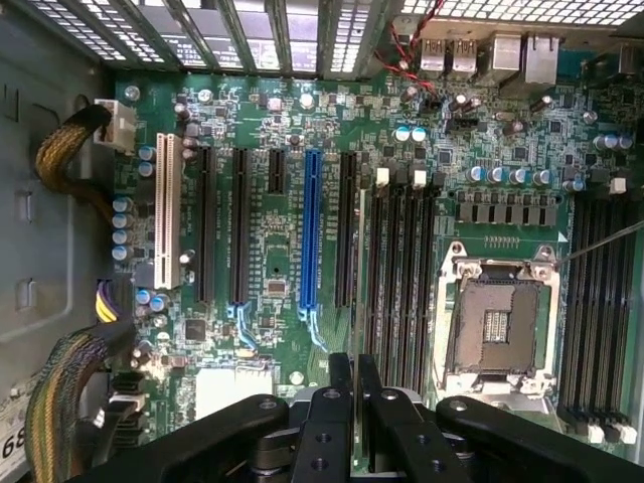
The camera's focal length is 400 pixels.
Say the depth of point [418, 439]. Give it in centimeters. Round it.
8cm

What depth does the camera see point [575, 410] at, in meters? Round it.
0.24m

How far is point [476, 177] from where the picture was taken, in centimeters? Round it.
23cm

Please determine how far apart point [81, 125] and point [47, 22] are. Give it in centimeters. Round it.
5cm

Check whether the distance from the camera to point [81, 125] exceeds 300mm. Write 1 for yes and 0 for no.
0

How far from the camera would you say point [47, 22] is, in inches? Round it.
7in

